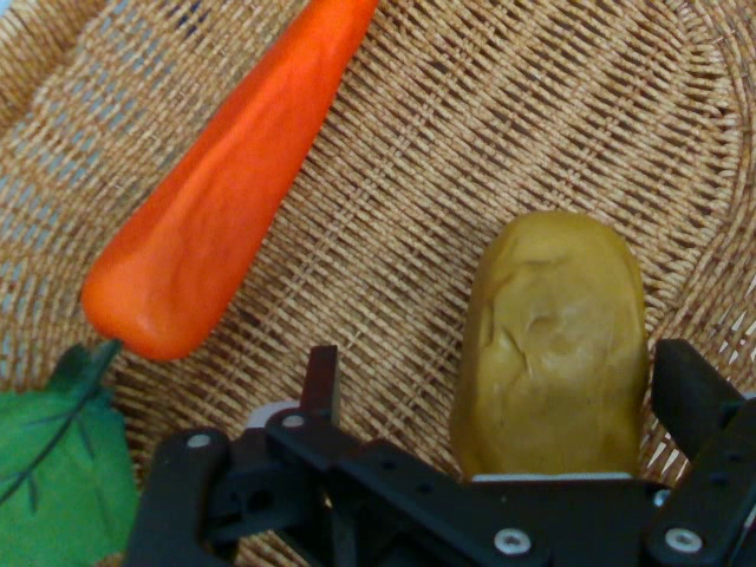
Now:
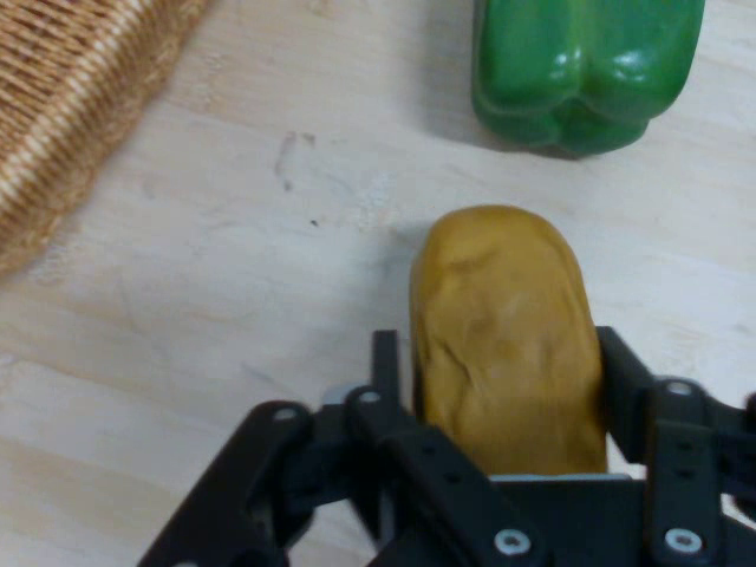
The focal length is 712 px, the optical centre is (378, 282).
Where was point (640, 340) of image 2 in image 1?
out of view
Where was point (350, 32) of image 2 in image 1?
out of view
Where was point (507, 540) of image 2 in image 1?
on the gripper
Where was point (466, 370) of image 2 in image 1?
moved
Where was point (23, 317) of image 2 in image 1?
out of view
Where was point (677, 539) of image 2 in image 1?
on the gripper
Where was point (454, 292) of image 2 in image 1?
moved
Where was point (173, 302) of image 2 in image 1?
out of view
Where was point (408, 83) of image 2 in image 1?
out of view
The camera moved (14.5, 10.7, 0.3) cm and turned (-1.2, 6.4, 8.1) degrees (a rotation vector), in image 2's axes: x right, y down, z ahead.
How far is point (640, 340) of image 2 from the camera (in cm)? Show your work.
Same point in image 1: out of view, so can't triangulate
Estimated depth ≈ 23.5 cm
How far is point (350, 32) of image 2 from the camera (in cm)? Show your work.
Same point in image 1: out of view, so can't triangulate
Estimated depth ≈ 25.7 cm
